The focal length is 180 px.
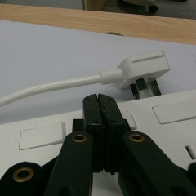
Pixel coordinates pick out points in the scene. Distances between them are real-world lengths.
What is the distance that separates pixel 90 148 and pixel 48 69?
142 mm

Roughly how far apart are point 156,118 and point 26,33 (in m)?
0.21

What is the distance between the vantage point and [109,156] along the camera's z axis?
77 millimetres

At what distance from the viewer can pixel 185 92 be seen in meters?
0.13

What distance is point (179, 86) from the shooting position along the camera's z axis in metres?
0.17

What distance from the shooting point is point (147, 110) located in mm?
119

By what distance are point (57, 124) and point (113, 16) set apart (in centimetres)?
24.4

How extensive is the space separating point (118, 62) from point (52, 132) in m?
0.11

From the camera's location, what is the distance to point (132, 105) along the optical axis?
0.12m

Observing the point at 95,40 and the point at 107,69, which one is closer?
the point at 107,69

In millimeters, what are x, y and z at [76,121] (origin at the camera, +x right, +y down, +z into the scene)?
(-12, 12, 95)

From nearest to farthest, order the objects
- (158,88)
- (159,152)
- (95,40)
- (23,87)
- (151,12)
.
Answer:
(159,152) < (158,88) < (23,87) < (95,40) < (151,12)

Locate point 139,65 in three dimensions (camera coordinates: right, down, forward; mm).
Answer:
(31, -24, 134)

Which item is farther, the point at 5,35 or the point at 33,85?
the point at 5,35

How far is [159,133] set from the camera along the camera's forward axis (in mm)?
108

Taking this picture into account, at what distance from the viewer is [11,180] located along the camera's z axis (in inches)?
2.02

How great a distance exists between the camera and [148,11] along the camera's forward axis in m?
1.53
